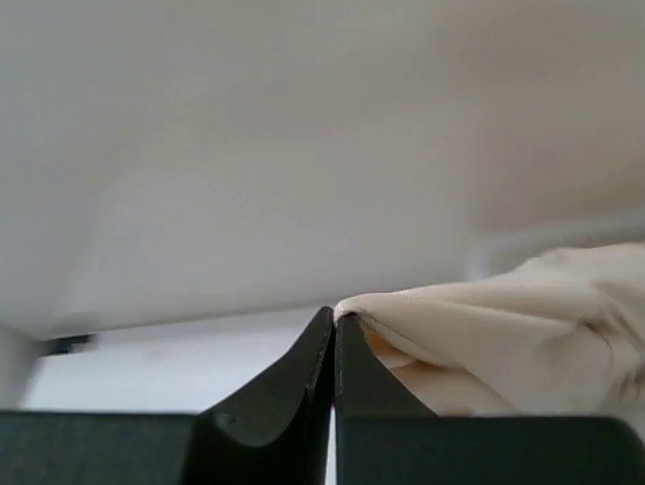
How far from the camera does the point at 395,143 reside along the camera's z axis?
468mm

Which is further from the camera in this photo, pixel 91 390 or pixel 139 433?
pixel 91 390

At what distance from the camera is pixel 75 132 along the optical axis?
0.491m

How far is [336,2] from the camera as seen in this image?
0.355 metres

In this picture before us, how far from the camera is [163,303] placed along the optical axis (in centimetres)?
79.4

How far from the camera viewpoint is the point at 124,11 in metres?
0.375

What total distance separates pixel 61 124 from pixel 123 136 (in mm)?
52

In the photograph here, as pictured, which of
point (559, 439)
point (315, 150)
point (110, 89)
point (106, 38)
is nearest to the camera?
point (559, 439)

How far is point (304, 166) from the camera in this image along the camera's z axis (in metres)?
0.507

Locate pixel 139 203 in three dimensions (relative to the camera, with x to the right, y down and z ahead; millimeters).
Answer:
(-194, -41, 581)

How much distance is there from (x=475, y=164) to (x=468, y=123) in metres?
0.054

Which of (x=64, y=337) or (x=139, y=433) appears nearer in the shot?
(x=139, y=433)

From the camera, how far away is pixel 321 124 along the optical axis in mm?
457

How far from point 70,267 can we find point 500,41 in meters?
0.606

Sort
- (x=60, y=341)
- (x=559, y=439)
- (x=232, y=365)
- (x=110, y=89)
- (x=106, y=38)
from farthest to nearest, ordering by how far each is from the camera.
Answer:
(x=60, y=341)
(x=232, y=365)
(x=110, y=89)
(x=106, y=38)
(x=559, y=439)

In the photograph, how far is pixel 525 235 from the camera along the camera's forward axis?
0.546 m

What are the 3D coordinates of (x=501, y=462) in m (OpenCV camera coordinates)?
(0.011, 0.013, 0.031)

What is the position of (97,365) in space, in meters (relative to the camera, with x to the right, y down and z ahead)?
(-0.363, 0.200, 0.880)

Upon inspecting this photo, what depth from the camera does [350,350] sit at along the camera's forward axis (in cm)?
10.6

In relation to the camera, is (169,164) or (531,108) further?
(169,164)

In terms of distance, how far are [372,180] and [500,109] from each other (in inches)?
5.51

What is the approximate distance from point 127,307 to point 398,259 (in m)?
0.432

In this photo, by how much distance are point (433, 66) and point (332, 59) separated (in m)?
0.075
